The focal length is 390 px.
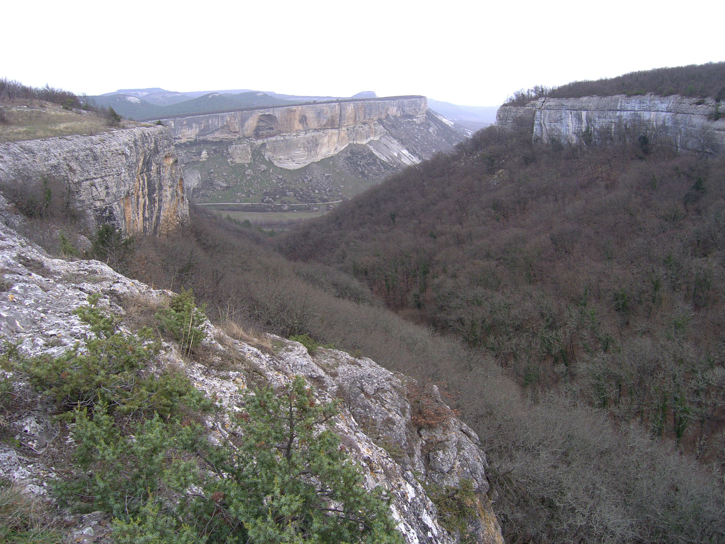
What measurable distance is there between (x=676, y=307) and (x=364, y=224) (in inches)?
1605

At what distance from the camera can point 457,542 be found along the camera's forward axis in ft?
23.3

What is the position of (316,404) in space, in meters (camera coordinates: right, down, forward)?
(-0.62, 1.79, 5.32)

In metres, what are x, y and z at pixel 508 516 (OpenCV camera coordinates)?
(3.88, 6.51, 10.43)

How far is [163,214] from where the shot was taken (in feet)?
103

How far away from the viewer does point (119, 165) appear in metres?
23.0

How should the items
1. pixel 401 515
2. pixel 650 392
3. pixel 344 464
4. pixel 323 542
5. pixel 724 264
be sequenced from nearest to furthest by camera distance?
pixel 323 542, pixel 344 464, pixel 401 515, pixel 650 392, pixel 724 264

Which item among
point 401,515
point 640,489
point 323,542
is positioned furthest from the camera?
point 640,489

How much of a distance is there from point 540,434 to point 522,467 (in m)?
3.04

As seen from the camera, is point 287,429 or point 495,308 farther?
point 495,308

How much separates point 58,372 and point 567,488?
13.0 meters

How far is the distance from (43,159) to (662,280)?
38.2 metres

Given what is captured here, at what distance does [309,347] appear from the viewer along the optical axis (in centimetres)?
1152

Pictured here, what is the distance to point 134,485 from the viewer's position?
349 centimetres

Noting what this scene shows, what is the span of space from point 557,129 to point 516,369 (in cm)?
4454

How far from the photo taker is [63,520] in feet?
11.1

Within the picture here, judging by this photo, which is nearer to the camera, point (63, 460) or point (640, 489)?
point (63, 460)

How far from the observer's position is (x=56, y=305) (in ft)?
20.6

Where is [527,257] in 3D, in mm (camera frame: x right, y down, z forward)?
(15594, -1333, 37103)

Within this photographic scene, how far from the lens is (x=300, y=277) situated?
3387 centimetres

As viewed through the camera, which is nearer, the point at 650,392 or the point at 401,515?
the point at 401,515

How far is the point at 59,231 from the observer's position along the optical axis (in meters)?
14.3

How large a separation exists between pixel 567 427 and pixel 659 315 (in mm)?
17013
